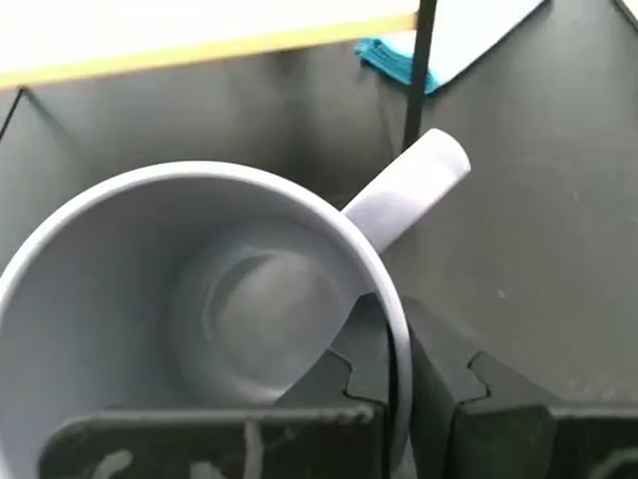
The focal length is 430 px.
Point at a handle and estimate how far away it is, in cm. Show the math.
Pixel: (408, 188)
Endpoints: (390, 165), (428, 208)
Span in pixels = √((428 − 390)² + (208 − 165)²) = 57 px
Real span ≈ 1.6 cm
Depth = focal length × real span ÷ span in pixels = 430 × 1.6 ÷ 57 = 12.1 cm
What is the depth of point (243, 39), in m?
0.228
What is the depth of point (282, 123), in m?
0.400
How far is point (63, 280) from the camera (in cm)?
10.2
